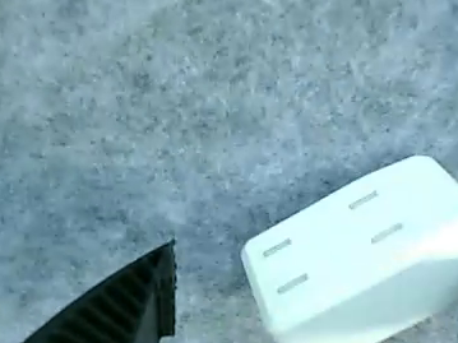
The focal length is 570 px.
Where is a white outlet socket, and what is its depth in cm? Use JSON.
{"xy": [362, 254], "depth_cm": 12.2}
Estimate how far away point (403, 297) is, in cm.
12.1
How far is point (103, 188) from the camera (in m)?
0.141
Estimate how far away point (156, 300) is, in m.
0.119
